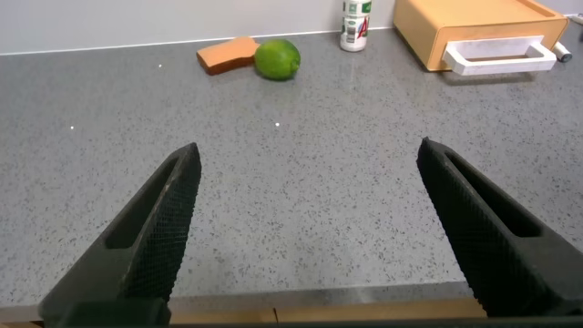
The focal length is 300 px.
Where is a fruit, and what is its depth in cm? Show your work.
Location: (278, 58)
Opposite edges: (254, 59), (300, 59)
Apparent size = 300 - 254 = 46 px
Real size ≈ 7.8 cm
Distance = focal length × real size / apparent size = 300 × 7.8 / 46 = 50.9 cm
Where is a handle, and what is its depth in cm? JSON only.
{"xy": [490, 48], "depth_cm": 46.6}
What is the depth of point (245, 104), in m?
0.464
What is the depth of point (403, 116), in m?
0.421
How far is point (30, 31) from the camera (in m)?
0.629
